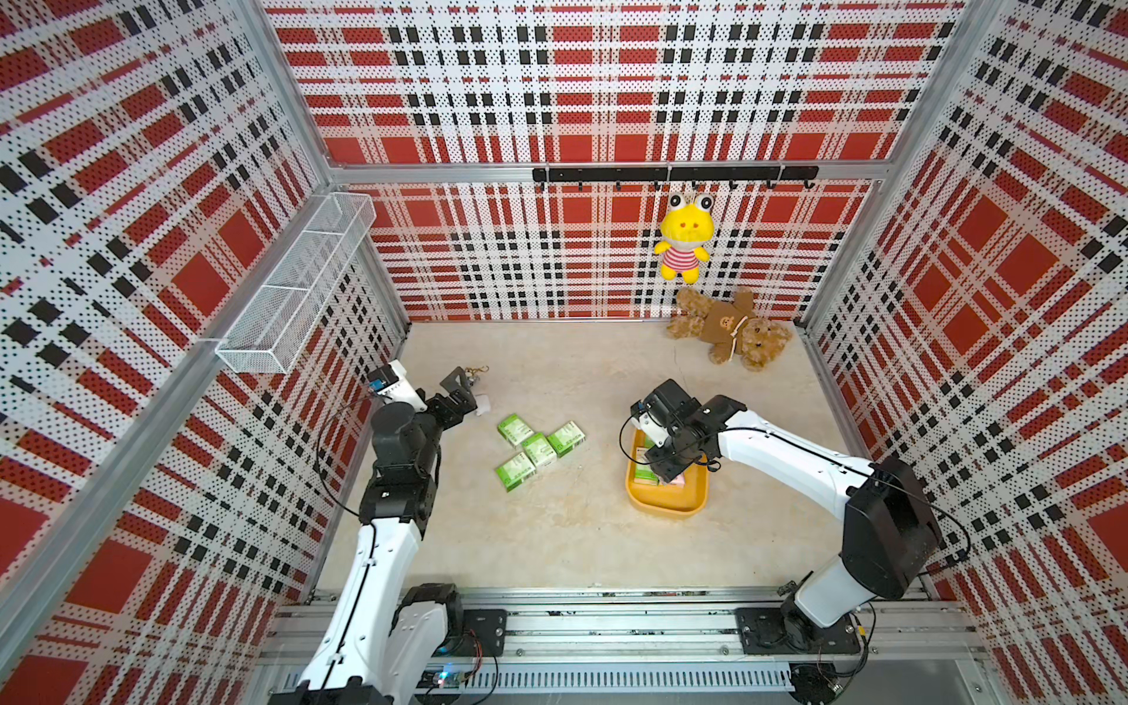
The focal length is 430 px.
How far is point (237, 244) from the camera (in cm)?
67.9
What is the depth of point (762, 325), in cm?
107.8
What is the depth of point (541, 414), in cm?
105.5
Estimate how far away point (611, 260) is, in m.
1.138
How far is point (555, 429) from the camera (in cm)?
99.5
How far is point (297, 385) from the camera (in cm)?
83.8
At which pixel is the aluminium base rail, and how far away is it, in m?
(568, 643), 0.743 m
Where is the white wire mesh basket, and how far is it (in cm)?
(274, 327), 70.9 cm
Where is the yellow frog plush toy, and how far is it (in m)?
(682, 251), 0.999 m
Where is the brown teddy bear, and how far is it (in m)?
(732, 329), 1.114 m
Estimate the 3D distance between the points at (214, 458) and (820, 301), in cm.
135.2
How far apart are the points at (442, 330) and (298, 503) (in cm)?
58.5
